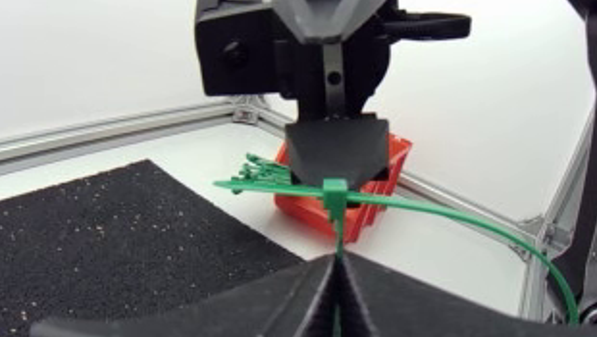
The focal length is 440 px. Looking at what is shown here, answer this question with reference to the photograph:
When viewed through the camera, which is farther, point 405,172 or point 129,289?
point 405,172

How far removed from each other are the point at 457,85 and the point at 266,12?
639 millimetres

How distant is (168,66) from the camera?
792mm

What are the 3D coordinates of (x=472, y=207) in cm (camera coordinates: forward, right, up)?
(78.8, 33.2, -7.7)

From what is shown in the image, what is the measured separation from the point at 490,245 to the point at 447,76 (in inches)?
12.84

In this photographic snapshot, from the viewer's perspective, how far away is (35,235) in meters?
0.43

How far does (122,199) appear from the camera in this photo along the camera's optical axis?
0.55m

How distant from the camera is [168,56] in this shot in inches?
30.82

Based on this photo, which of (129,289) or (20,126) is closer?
(129,289)

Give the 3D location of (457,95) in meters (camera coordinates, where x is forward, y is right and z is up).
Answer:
(0.771, 0.296, 0.136)

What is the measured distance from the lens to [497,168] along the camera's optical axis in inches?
29.93

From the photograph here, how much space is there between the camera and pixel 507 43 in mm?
698

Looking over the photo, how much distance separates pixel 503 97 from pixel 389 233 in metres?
0.33

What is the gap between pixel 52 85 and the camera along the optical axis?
0.60m

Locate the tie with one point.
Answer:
(455,214)

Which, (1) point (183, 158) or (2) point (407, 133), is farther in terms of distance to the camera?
(2) point (407, 133)

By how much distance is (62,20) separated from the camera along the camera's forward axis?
55.8cm

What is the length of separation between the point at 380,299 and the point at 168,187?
0.58m
